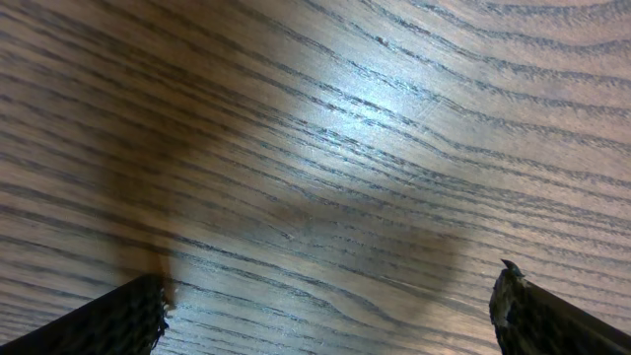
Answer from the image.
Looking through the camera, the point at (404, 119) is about 95 mm away.
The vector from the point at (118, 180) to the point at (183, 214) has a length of 19 mm.
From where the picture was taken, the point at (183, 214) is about 93 mm away.
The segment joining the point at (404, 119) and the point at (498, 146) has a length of 33 mm.
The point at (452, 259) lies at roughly 111 mm from the camera.
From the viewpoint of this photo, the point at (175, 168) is 89 mm away.
